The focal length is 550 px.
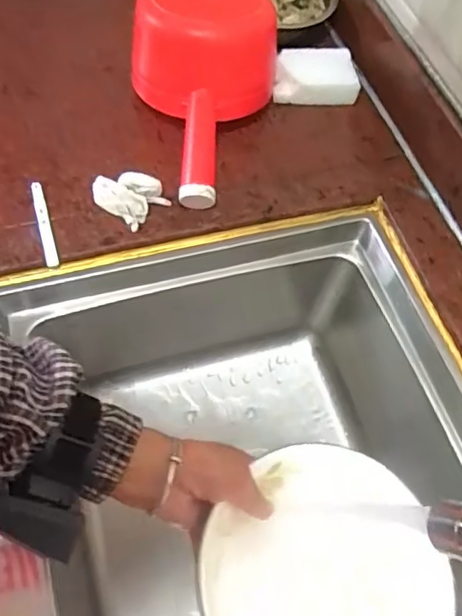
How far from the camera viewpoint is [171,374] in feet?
2.38

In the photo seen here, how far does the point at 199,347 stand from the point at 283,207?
234 mm

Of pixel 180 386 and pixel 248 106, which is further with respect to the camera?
pixel 180 386

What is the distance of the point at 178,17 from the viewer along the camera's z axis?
21.93 inches

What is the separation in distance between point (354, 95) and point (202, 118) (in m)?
0.21

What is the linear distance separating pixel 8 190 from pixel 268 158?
290mm

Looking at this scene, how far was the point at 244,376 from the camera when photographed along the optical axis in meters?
0.74

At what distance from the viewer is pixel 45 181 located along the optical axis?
58.8 cm

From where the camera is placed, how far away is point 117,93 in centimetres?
66.8

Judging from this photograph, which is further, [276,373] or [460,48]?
[276,373]

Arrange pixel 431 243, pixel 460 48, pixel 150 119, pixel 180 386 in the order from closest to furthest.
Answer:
1. pixel 460 48
2. pixel 431 243
3. pixel 150 119
4. pixel 180 386

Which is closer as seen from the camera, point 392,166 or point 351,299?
point 392,166

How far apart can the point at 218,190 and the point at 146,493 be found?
32.9 centimetres

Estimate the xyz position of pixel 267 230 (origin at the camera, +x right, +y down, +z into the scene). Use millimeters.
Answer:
(39, -83, 589)

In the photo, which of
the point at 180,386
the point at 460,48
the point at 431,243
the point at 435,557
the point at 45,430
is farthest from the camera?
the point at 180,386

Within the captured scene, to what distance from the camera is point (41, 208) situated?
561mm

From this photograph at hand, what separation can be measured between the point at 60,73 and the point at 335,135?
1.184 ft

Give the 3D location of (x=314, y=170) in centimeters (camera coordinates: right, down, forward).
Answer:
(9.4, -15.6, 62.1)

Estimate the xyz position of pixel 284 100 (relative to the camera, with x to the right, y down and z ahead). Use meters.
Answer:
(0.066, -0.255, 0.669)

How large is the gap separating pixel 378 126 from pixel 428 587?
50.2cm

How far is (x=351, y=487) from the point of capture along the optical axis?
0.44 m

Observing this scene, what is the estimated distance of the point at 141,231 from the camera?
56.2cm

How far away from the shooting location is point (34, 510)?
365 mm
